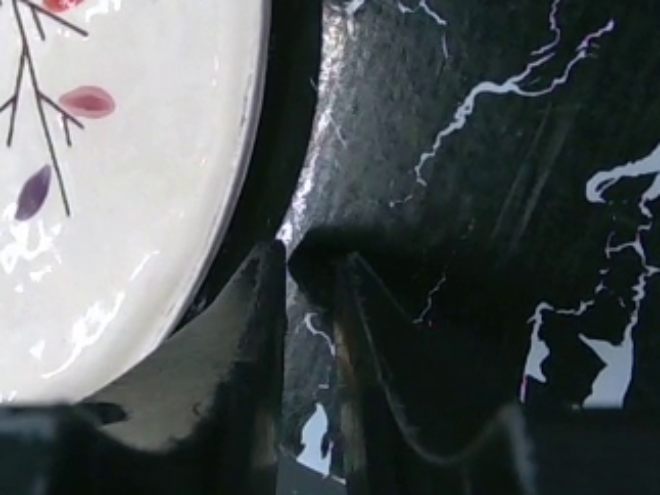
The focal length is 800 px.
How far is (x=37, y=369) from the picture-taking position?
0.17 m

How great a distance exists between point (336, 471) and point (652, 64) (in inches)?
3.76

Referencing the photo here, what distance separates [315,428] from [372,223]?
0.140 feet

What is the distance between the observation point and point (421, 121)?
145 mm

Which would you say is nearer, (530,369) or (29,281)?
(530,369)

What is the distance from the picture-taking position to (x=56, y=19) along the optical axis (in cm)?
15.8

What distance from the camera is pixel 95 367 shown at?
0.545ft

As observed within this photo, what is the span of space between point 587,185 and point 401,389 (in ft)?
0.22

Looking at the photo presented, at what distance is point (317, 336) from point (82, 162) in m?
0.06

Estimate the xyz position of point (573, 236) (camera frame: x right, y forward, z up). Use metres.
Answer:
(0.042, 0.139, 0.002)

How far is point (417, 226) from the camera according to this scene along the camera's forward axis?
0.487ft

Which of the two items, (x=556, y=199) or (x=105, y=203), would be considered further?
(x=105, y=203)

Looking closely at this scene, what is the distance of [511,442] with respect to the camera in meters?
0.04

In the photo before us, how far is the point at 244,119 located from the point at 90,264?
0.04 m

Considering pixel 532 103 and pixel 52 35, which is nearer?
pixel 532 103

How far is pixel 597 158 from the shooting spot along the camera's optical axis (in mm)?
136

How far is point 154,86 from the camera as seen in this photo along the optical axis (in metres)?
0.15

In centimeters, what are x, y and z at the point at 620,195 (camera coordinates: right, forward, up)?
(4.9, 13.6, 0.9)

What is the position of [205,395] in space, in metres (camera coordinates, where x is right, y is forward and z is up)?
(-0.013, 0.084, -0.015)

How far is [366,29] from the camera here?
146 mm
